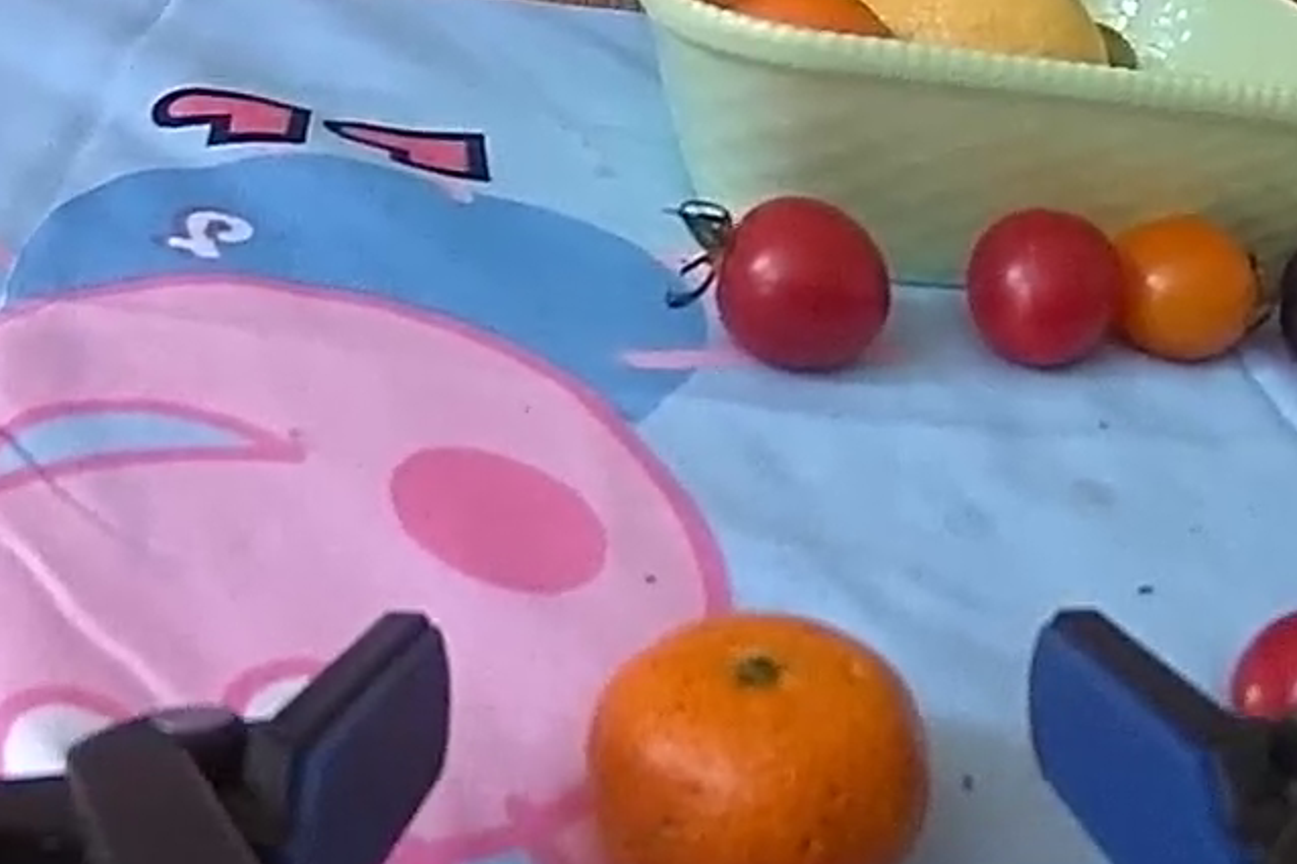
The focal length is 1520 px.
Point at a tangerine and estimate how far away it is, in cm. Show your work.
Position in the image: (757, 771)
Opposite edges: (586, 776), (930, 776)
Span in the image = 930 − 586 = 344 px
True span ≈ 3.6 cm
Distance = focal length × true span ÷ span in the image = 1520 × 3.6 ÷ 344 = 15.9 cm
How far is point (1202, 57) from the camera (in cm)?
39.6
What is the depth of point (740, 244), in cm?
26.0
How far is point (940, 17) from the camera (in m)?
0.304
